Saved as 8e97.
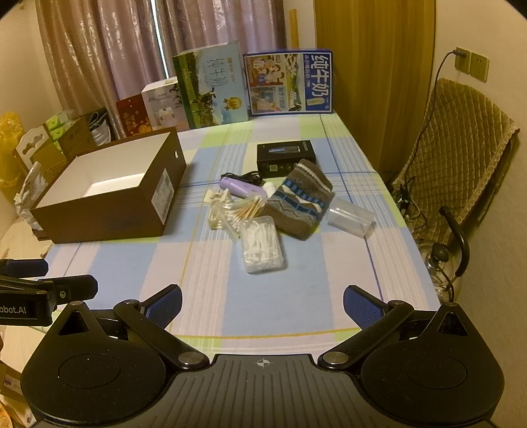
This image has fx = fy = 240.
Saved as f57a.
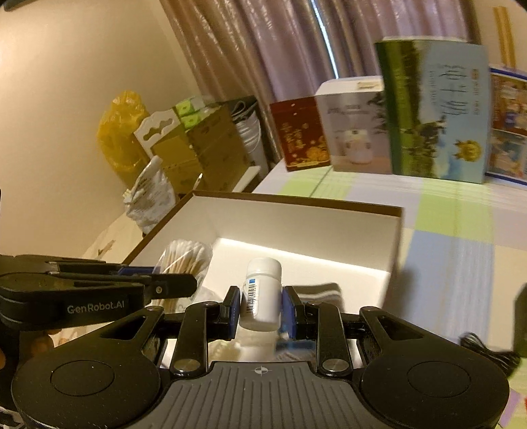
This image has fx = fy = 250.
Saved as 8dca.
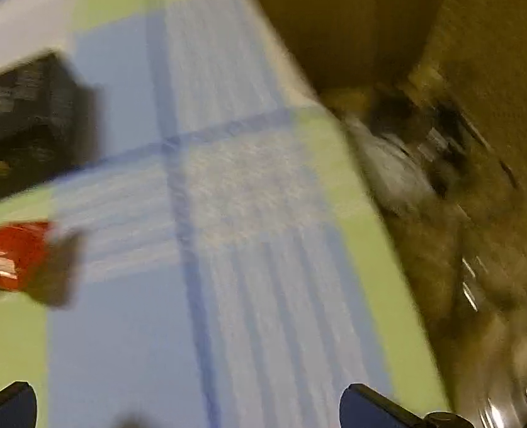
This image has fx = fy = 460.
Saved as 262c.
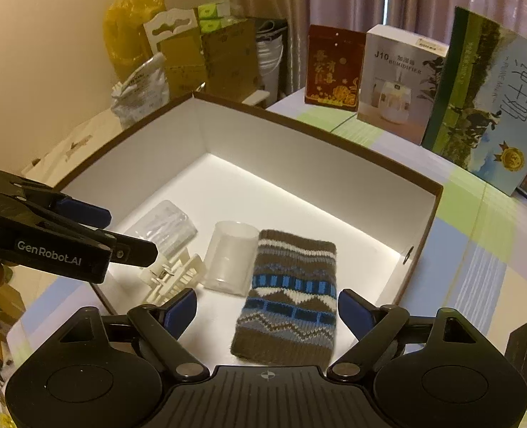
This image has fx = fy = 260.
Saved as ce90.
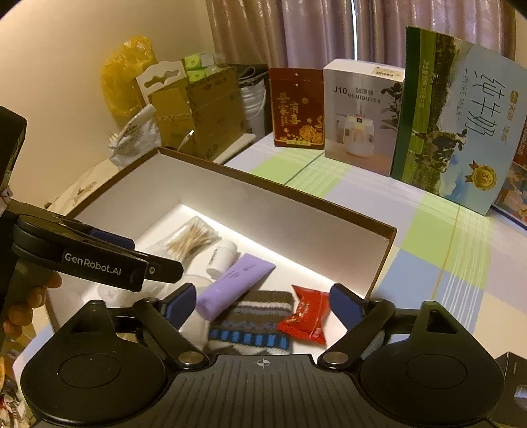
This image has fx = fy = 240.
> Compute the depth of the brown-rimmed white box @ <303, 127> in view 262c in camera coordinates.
26.6 centimeters
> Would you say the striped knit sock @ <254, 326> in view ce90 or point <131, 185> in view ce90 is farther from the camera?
point <131, 185> in view ce90
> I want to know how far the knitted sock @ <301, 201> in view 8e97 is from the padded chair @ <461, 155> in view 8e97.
63.8 centimeters
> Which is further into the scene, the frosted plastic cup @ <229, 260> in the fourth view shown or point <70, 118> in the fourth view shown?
point <70, 118> in the fourth view shown
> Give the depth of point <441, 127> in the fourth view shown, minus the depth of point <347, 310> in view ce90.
25.6 centimeters
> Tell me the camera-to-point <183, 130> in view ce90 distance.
100.6 centimeters
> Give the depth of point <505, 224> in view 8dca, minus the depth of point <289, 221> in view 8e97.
17.9 centimeters
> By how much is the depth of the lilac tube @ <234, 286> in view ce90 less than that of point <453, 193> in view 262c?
8.4 centimeters
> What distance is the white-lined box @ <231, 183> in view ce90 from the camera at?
27.7 centimeters
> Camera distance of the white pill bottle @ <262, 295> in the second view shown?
13.0 centimeters
